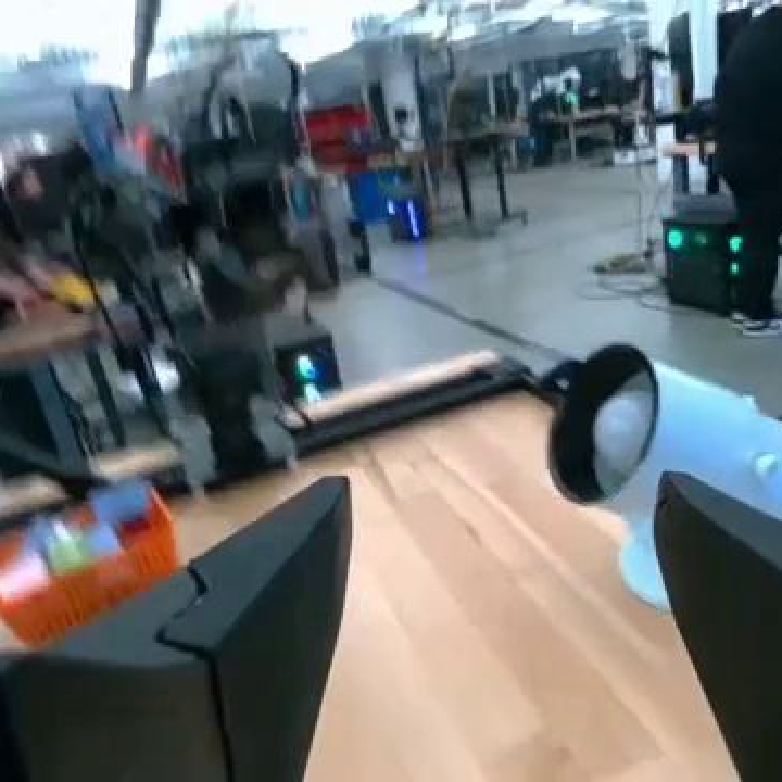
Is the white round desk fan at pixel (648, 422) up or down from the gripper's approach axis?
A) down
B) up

A

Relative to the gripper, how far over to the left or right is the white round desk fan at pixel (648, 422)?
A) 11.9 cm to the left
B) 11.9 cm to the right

B

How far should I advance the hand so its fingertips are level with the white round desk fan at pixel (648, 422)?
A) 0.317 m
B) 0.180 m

A

